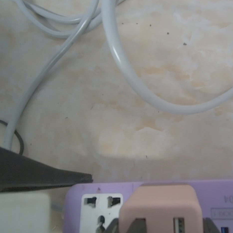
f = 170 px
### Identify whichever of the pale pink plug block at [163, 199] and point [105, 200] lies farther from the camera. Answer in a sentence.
Of the pale pink plug block at [163, 199] and point [105, 200], the one with the larger depth is point [105, 200].

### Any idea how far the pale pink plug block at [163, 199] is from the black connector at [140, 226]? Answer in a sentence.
The straight-line distance between the pale pink plug block at [163, 199] and the black connector at [140, 226] is 0.015 metres.

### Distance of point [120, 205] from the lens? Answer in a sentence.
Relative to the camera, point [120, 205] sits at a depth of 0.122 metres.

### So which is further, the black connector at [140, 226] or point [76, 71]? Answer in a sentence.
Of the black connector at [140, 226] and point [76, 71], the one with the larger depth is point [76, 71].

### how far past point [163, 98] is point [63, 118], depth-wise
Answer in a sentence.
How much farther point [63, 118] is than point [163, 98] from the camera: 0.036 metres.

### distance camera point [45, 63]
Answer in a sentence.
Relative to the camera, point [45, 63] sits at a depth of 0.223 metres.

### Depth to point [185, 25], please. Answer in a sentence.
The z-distance from the camera to point [185, 25] is 0.170 metres.

